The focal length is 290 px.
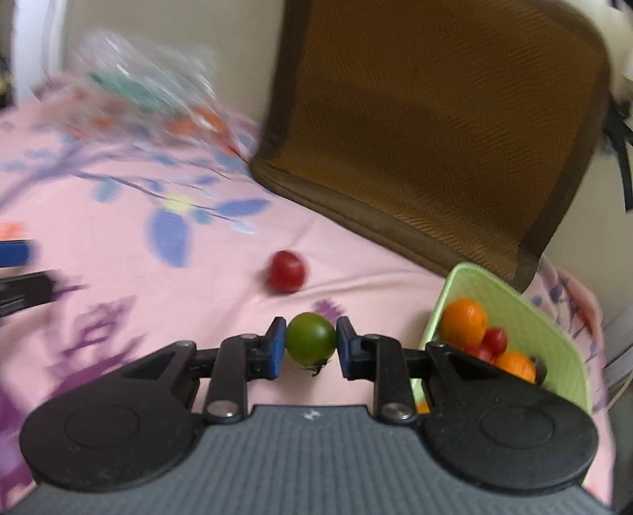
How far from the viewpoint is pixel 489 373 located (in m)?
0.066

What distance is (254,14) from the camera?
278mm

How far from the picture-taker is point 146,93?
28.5 cm

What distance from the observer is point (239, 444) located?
46 millimetres

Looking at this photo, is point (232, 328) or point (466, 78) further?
point (466, 78)

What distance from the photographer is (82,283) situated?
0.157 meters

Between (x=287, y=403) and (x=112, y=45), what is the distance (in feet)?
1.329

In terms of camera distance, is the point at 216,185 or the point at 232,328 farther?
the point at 216,185

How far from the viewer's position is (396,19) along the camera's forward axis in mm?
220

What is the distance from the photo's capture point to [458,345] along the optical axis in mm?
191

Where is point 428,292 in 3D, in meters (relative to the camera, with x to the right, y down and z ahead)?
(0.106, 0.034, 0.246)

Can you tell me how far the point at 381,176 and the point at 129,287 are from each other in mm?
277

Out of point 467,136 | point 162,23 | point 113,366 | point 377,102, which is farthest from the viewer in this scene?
point 162,23

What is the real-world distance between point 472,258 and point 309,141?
23.5 cm

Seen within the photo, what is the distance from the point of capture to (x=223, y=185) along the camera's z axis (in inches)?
10.98

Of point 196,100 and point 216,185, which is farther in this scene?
point 196,100

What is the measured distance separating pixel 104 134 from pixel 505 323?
0.487 metres

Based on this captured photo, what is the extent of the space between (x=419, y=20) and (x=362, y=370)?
310 mm

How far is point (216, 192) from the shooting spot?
0.880 feet

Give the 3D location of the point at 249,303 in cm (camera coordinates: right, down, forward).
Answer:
(-3.9, 3.2, 18.8)

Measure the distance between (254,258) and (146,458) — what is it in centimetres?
18.5

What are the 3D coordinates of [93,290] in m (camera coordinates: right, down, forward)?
(-0.143, 0.024, 0.157)

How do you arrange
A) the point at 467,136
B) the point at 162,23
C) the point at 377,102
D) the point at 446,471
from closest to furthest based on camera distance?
the point at 446,471 < the point at 467,136 < the point at 377,102 < the point at 162,23
